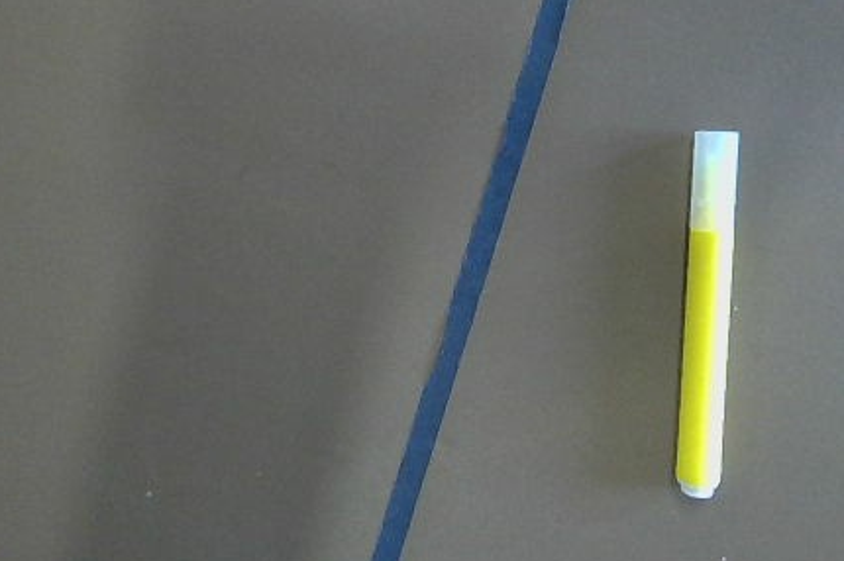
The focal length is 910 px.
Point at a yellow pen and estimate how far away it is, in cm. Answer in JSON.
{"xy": [709, 328], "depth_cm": 32.8}
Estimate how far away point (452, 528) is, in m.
0.34
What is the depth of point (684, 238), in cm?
33.3
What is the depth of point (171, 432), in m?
0.34
